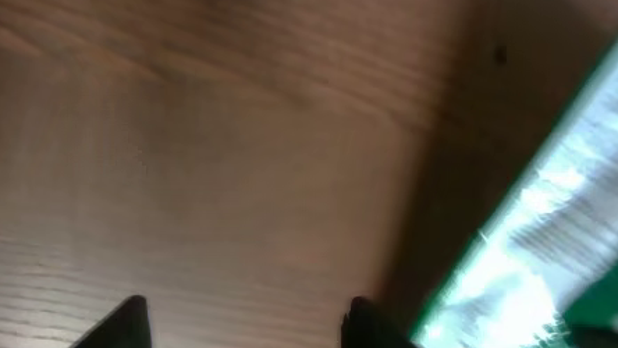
1. I need to center on the green pack. Shift left or right?
right
